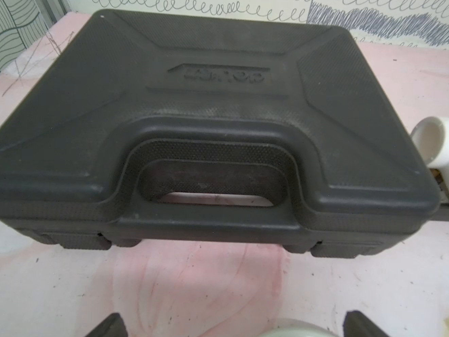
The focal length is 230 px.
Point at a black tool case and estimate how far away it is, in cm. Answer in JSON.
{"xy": [195, 113], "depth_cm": 12.7}
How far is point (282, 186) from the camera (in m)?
0.139
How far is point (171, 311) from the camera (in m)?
0.133
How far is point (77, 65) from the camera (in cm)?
14.7
